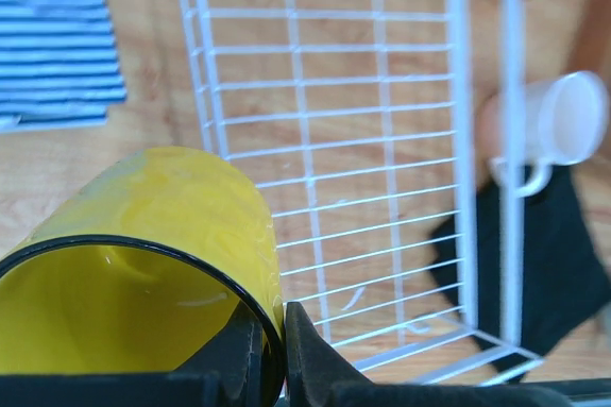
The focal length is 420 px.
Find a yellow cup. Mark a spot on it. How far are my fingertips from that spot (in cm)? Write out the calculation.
Where the fingertips would meet: pixel (275, 306), depth ≈ 14.9 cm
Yellow cup: pixel (139, 269), depth ≈ 18.0 cm
Forward = object depth - fingertip depth = 18.0 - 14.9 = 3.1 cm
Right of the fingertips ≈ -5.9 cm
Down from the fingertips ≈ -1.2 cm
Distance = sqrt(forward^2 + right^2 + down^2) = sqrt(3.1^2 + (-5.9)^2 + (-1.2)^2) = 6.8 cm
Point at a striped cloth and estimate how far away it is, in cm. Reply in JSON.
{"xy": [21, 62], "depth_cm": 29.4}
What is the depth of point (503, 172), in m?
0.46
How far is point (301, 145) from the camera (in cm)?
39.8
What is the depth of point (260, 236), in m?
0.14
